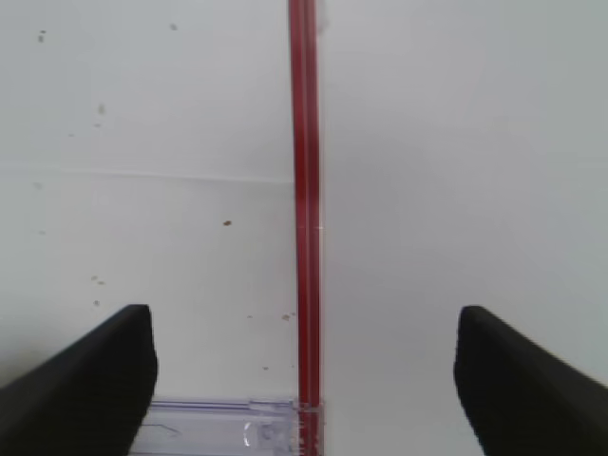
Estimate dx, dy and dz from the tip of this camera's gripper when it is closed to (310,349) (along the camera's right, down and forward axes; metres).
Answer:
(0.002, 0.031, 0.101)

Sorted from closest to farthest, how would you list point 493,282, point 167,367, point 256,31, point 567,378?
point 567,378
point 256,31
point 493,282
point 167,367

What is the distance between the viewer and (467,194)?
0.638ft

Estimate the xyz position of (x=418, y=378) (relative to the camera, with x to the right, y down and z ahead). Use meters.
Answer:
(0.053, 0.079, 0.222)

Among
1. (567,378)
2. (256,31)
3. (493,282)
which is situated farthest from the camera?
(493,282)

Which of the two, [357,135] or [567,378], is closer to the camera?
[567,378]

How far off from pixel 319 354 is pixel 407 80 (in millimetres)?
130

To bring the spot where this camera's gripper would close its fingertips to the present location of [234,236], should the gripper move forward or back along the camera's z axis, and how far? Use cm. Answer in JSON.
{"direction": "forward", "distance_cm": 8.6}

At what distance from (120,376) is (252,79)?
124 mm

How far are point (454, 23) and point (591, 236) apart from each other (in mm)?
106

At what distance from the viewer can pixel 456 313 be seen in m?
0.211

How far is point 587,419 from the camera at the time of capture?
0.230ft

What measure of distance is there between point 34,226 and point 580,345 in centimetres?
25.2

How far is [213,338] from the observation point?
22.1 cm

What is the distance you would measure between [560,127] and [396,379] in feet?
0.435

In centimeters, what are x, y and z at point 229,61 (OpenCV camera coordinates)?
(-3.0, -6.0, 18.3)

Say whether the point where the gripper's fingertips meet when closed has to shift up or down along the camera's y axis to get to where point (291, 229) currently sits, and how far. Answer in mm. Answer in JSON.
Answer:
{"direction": "up", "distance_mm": 26}

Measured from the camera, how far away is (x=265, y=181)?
0.646 feet

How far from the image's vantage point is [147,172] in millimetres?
198

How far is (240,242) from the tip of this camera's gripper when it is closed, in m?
0.093

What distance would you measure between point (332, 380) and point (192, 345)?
0.228 ft

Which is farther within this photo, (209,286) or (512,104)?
(209,286)

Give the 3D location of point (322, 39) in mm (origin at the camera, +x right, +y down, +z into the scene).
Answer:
(6, -67, 179)

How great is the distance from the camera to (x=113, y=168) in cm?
19.8

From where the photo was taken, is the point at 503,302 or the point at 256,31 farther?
the point at 503,302

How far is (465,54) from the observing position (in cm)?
17.8

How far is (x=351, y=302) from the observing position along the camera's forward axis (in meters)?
0.212
